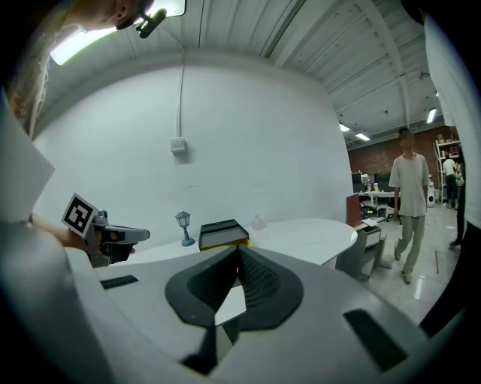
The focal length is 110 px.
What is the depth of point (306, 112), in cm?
98.5
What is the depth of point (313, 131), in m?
0.994
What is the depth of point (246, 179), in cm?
76.5
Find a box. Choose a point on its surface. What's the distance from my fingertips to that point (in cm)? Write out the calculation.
Where the fingertips would meet: pixel (234, 242), depth ≈ 10.7 cm
Box: pixel (222, 234), depth ≈ 51.4 cm
Forward = object depth - fingertip depth = 51.4 - 10.7 = 40.7 cm
Right of the fingertips ≈ -8.4 cm
Down from the fingertips ≈ 16.1 cm
Straight-line distance = √(forward² + right² + down²) = √(40.7² + (-8.4)² + 16.1²) = 44.6 cm
